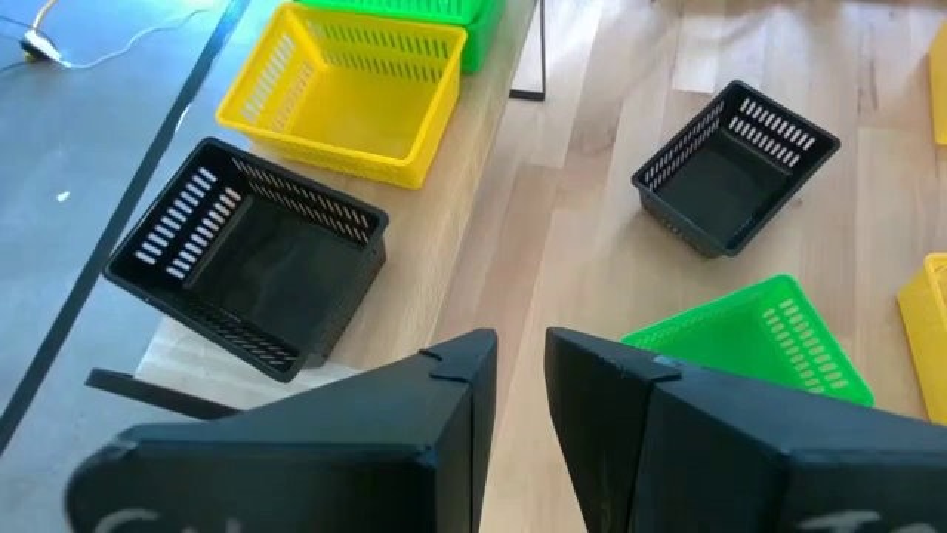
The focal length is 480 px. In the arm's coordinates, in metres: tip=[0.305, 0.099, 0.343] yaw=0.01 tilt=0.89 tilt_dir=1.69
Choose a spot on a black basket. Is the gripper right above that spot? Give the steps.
Black basket: at (252, 252)
Spot straight below the gripper: (547, 497)
Error right in the picture ~ -0.200 m
Error up in the picture ~ 0.151 m
Picture right, in the arm's axes = (cos(yaw), sin(yaw)) = (cos(0.01), sin(0.01)) = (1.000, 0.010)
Picture up, in the arm's axes = (-sin(yaw), cos(yaw)) = (-0.010, 1.000)
Move = error right * picture right + error up * picture up = -0.200 * (1.000, 0.010) + 0.151 * (-0.010, 1.000) = (-0.202, 0.149) m
Goal = tip + move = (0.305, 0.099) + (-0.202, 0.149) = (0.103, 0.248) m
Length of the move = sqrt((-0.202)**2 + 0.149**2) = 0.251 m
Lined up (within 0.02 m)? 0.251 >= 0.02, so no
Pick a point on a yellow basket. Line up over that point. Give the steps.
Yellow basket: at (341, 96)
Spot straight below the gripper: (547, 497)
Error right in the picture ~ -0.141 m
Error up in the picture ~ 0.280 m
Picture right, in the arm's axes = (cos(yaw), sin(yaw)) = (cos(0.01), sin(0.01)) = (1.000, 0.010)
Picture up, in the arm's axes = (-sin(yaw), cos(yaw)) = (-0.010, 1.000)
Move = error right * picture right + error up * picture up = -0.141 * (1.000, 0.010) + 0.280 * (-0.010, 1.000) = (-0.144, 0.279) m
Goal = tip + move = (0.305, 0.099) + (-0.144, 0.279) = (0.161, 0.378) m
Length of the move = sqrt((-0.144)**2 + 0.279**2) = 0.314 m
Already lined up (within 0.02 m)? 0.314 >= 0.02, so no
